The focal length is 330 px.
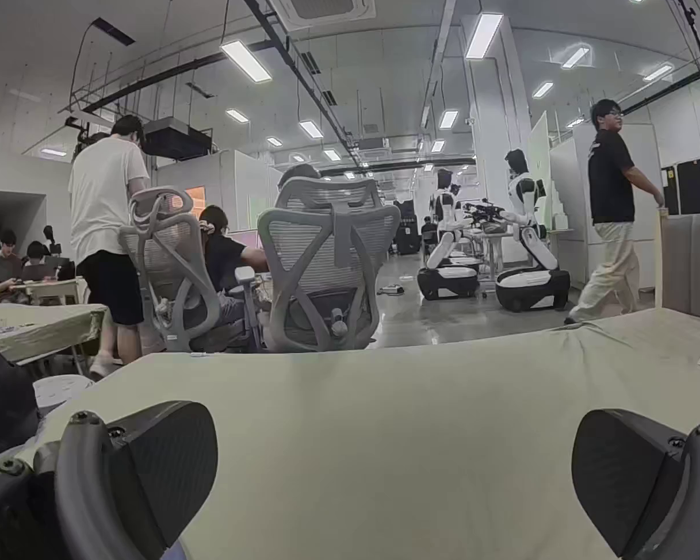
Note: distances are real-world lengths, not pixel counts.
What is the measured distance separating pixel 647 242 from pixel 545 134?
165.2cm

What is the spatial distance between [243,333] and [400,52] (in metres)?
6.419

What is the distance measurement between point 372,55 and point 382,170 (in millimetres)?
2682

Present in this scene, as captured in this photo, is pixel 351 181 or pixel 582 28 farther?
pixel 582 28

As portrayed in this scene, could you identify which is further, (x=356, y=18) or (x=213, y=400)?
(x=356, y=18)

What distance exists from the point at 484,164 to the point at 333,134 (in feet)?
13.067

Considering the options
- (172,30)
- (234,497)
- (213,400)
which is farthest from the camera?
(172,30)

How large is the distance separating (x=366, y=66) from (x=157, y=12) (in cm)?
434.6

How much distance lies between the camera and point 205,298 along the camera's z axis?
145.9cm

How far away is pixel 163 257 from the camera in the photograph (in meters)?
1.359

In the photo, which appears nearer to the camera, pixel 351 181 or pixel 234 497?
pixel 234 497

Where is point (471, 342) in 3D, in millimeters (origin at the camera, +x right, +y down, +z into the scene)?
(371, 199, 958)

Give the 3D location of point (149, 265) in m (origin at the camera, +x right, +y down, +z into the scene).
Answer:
(-0.957, -0.052, 1.385)

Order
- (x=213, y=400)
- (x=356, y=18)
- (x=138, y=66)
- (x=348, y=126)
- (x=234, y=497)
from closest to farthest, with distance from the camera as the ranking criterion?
(x=234, y=497) < (x=213, y=400) < (x=356, y=18) < (x=138, y=66) < (x=348, y=126)

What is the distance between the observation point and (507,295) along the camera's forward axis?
275.8cm

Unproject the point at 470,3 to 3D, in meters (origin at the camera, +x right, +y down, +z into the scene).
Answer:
(1.892, -4.693, 3.943)

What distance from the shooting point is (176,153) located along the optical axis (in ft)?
20.168

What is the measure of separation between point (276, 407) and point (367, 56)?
276.11 inches

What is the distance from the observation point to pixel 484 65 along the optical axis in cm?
489.2

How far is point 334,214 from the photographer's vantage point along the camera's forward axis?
3.314ft

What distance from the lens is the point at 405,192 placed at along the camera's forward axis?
293.14 inches

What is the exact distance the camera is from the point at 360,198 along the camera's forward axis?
3.531 feet

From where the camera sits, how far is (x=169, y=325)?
4.618ft
